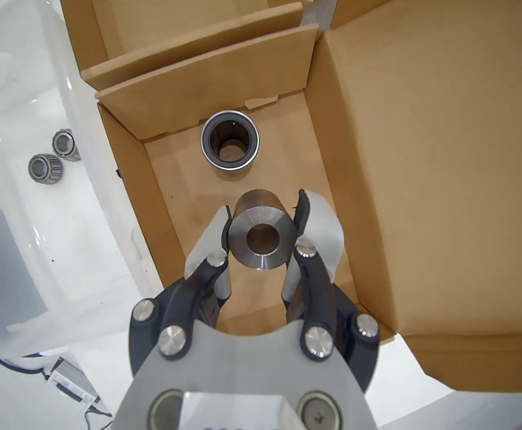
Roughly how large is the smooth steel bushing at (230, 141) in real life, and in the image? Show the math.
True size ~ 5.2 cm
Edge pixels: (230, 110), (230, 171)
Size in the image = 171 - 110 = 61 px
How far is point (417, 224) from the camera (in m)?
0.16
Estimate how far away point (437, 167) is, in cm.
14.4
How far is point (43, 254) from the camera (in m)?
0.25
